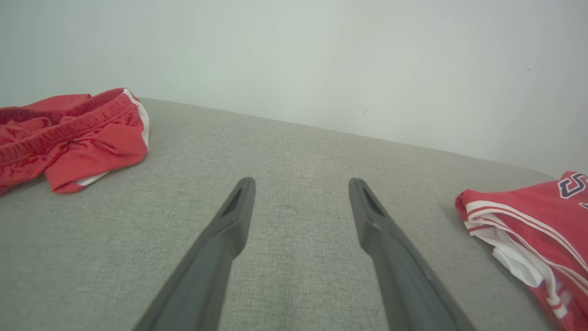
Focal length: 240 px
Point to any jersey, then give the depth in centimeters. (539, 225), 21.0 cm
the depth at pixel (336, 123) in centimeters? about 63.2 cm
